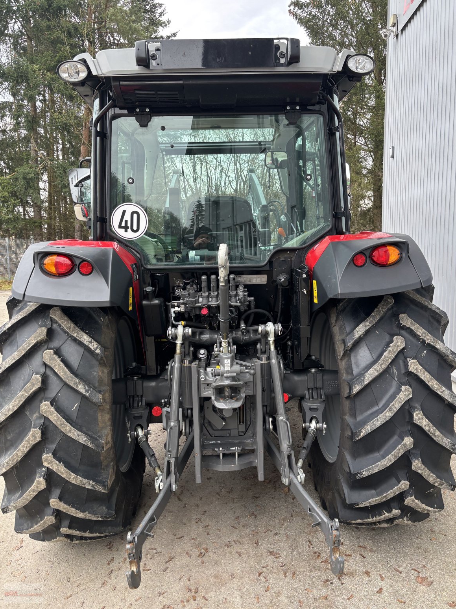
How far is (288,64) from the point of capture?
2.26m

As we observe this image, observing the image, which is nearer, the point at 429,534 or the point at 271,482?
the point at 429,534

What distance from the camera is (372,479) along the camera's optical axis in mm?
2090

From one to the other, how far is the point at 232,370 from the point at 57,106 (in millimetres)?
20413

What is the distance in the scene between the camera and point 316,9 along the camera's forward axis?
58.1ft

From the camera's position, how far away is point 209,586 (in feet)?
6.95

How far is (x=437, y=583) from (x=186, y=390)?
4.96 feet

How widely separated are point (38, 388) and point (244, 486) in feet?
5.41

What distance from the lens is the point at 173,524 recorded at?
2613 mm

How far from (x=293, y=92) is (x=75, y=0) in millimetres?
19848

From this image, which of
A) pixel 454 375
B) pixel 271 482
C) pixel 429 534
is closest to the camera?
pixel 429 534

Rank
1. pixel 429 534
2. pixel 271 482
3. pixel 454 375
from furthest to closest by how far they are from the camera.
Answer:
pixel 454 375
pixel 271 482
pixel 429 534

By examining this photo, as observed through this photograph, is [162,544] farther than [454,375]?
No

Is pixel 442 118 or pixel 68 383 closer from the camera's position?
pixel 68 383

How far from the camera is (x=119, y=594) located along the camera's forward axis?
2.10 meters

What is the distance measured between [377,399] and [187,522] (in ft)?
4.59

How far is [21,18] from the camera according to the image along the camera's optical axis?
18.4 m

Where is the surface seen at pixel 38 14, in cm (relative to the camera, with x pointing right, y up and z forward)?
(-790, 1206, 1813)

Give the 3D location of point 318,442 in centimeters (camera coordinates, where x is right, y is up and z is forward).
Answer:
(58, -88, 280)

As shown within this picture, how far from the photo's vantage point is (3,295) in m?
14.4

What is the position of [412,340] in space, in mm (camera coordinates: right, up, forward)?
(883, -172, 2101)

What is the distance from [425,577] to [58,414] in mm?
1912

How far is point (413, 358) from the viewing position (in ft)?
6.81
